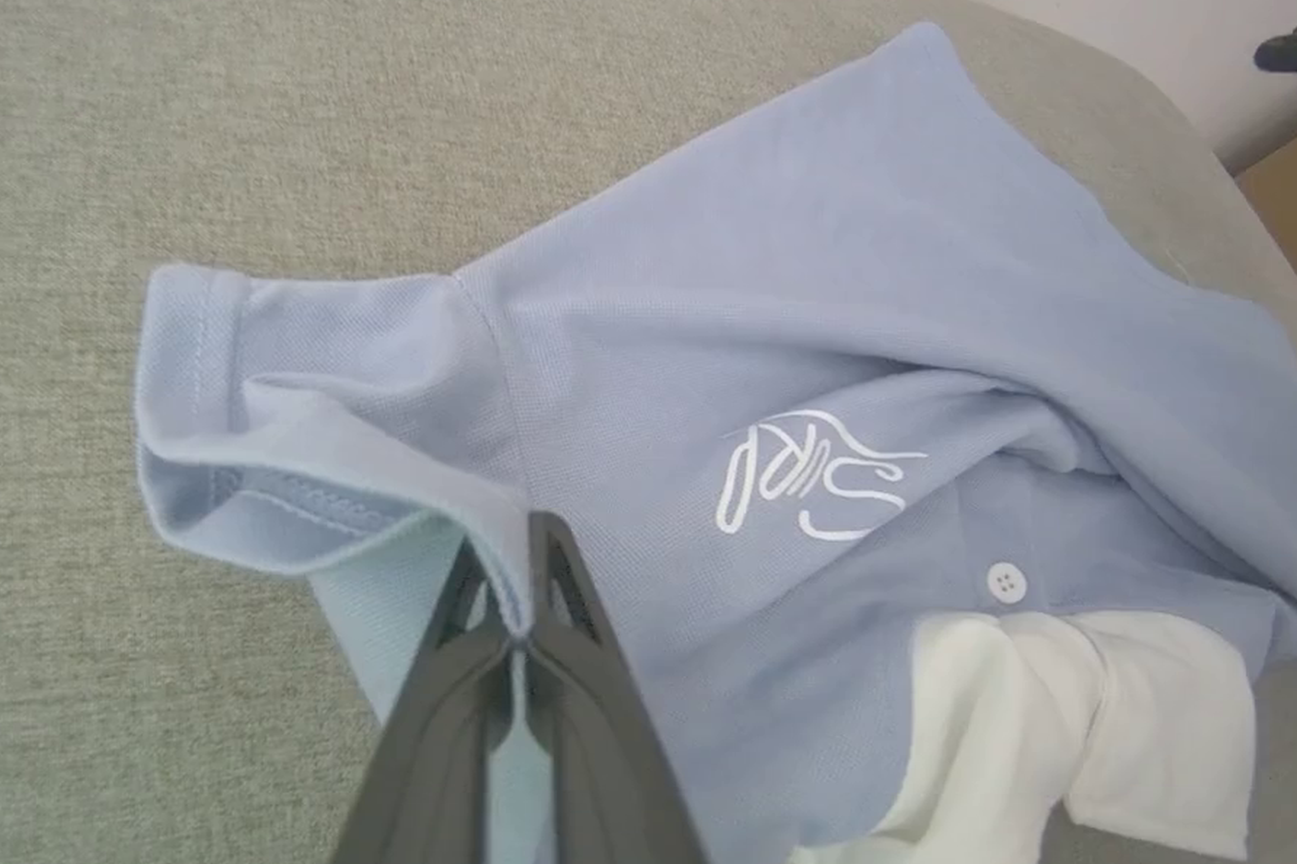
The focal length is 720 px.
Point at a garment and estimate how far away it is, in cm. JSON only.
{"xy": [848, 386], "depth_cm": 20.2}
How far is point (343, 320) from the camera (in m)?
0.165
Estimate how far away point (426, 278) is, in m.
0.177
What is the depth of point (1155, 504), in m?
0.247
